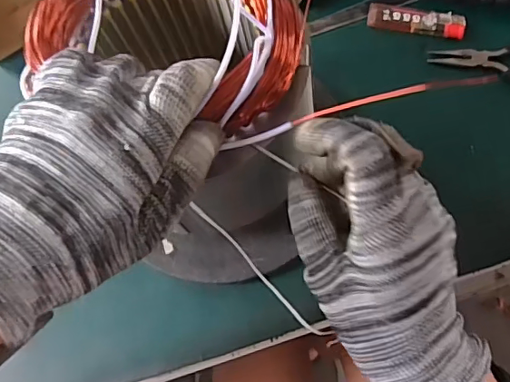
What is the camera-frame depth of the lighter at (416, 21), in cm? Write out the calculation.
Opposite edges: (367, 14), (466, 28)
Physical size parallel to the image plane ≈ 9.0 cm
Apparent size = √((466 - 367)² + (28 - 14)²) = 100 px
Focal length ≈ 510 px
Distance = focal length × physical size / apparent size = 510 × 9.0 / 100 = 45.9 cm
